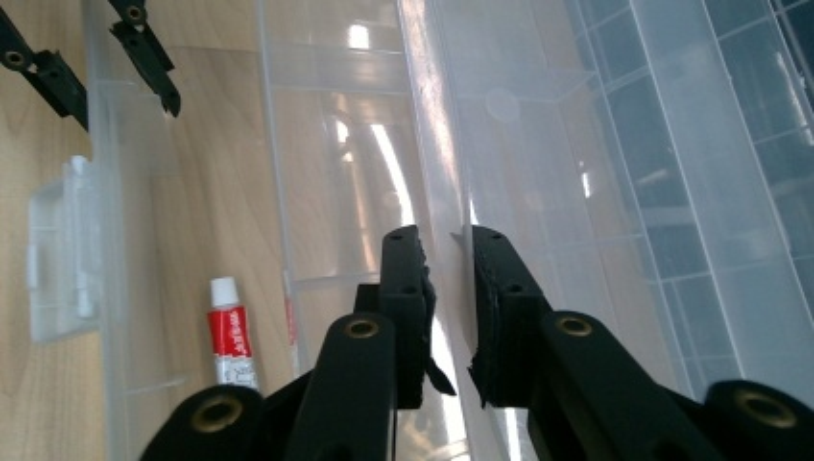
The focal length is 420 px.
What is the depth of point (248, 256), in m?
0.267
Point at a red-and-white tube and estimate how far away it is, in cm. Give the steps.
Position in the image: (227, 314)
Endpoints: (211, 337), (247, 332)
Apparent size = sqrt((247 - 211)^2 + (337 - 332)^2) = 36 px
True size: about 1.9 cm
Distance from the camera = focal length * true size / apparent size = 420 * 1.9 / 36 = 22.2 cm
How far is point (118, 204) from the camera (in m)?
0.164
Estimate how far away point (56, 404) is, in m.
0.213
